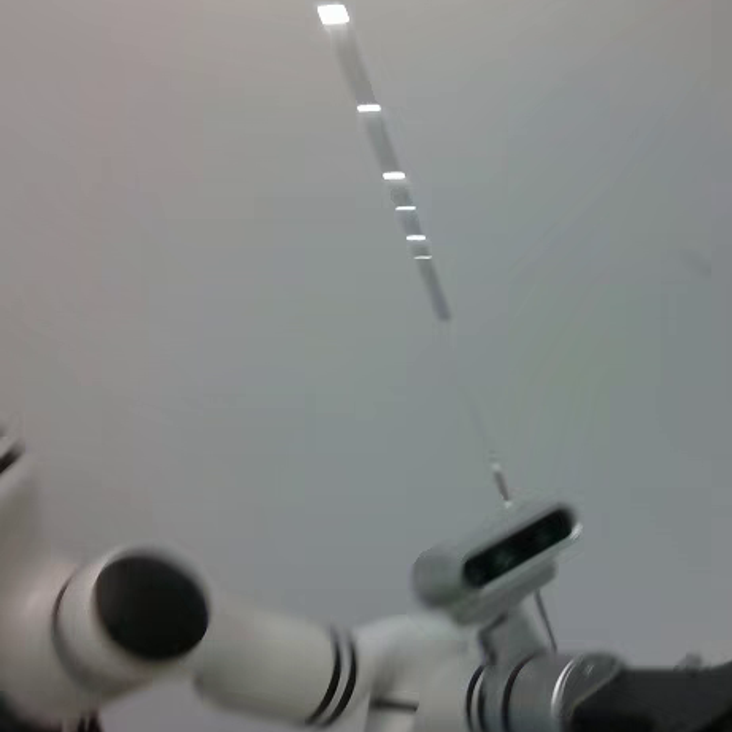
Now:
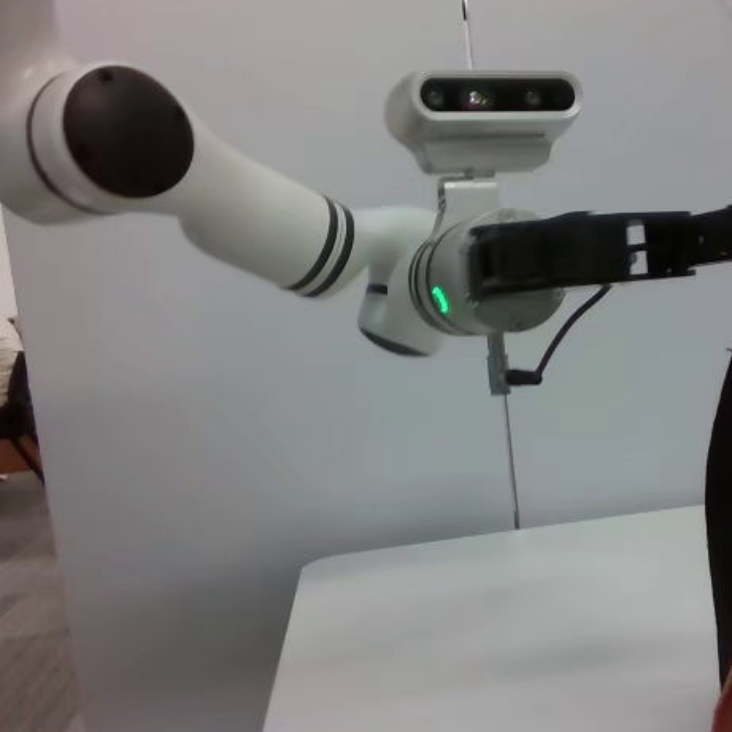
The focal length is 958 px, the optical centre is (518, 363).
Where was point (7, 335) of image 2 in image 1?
hidden
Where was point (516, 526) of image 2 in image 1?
out of view
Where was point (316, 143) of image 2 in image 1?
[318, 478]
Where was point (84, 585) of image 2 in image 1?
out of view
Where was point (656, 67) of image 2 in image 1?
[624, 322]
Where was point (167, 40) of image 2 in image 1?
[162, 421]
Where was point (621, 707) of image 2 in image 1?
out of view
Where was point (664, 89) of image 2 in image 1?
[637, 340]
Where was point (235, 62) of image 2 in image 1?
[229, 424]
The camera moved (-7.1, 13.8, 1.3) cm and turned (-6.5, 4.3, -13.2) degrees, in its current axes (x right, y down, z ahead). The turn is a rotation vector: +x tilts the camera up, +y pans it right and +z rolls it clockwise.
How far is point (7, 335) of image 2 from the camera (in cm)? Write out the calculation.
Match in image 1: hidden, so can't triangulate
Depth by eye ≈ 361.1 cm
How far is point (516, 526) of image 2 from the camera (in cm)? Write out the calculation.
Match in image 1: out of view, so can't triangulate
Depth by eye ≈ 85.6 cm
